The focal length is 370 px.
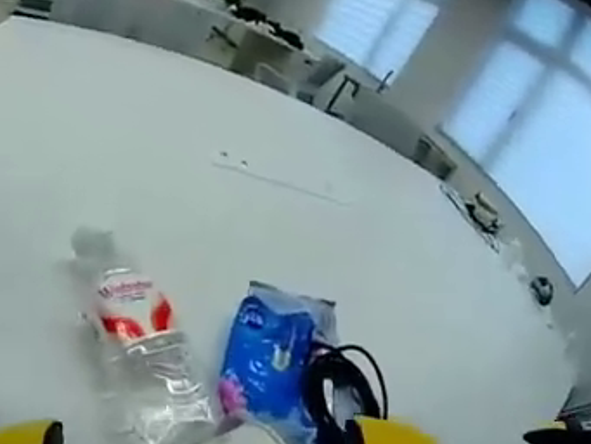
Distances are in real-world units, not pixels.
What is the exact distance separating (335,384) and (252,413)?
0.117 metres

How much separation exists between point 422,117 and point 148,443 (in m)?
3.293

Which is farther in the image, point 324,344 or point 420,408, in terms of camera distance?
point 420,408

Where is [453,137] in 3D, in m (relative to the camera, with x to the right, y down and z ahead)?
(1.333, -0.705, 2.797)

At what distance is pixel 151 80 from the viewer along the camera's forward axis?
2.145 ft

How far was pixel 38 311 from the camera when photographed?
203 mm

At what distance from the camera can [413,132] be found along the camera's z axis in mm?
1827

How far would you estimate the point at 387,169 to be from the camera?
1142 millimetres

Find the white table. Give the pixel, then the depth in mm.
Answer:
[40,146], 330 mm

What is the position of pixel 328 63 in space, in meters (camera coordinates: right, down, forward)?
(0.297, -1.181, 2.576)

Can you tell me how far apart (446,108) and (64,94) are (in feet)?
9.971

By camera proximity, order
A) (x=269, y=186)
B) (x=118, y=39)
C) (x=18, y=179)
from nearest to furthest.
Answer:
(x=18, y=179)
(x=269, y=186)
(x=118, y=39)

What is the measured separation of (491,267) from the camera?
112.4 cm

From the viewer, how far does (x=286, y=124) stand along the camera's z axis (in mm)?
875

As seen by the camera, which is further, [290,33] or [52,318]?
[290,33]

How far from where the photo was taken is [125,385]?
0.666 feet

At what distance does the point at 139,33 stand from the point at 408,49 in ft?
9.974

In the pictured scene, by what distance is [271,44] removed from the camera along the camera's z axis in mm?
3218
